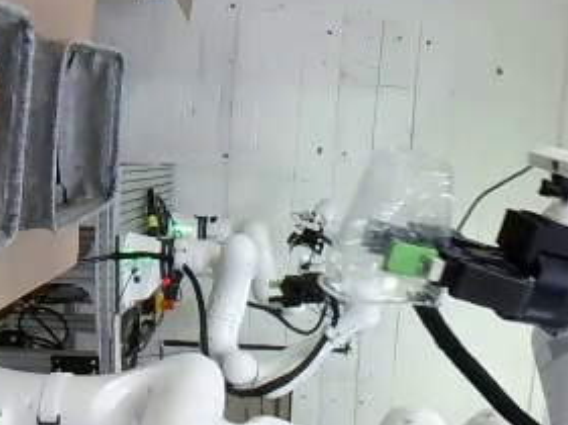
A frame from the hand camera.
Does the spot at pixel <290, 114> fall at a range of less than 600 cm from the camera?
yes

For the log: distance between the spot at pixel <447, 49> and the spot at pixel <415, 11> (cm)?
roughly 27 cm

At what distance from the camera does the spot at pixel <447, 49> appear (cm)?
roughly 384 cm

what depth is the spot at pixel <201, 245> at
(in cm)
roughly 221 cm

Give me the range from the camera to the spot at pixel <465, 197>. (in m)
roughly 3.90 m

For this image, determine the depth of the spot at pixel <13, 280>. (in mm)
roughly 875 mm

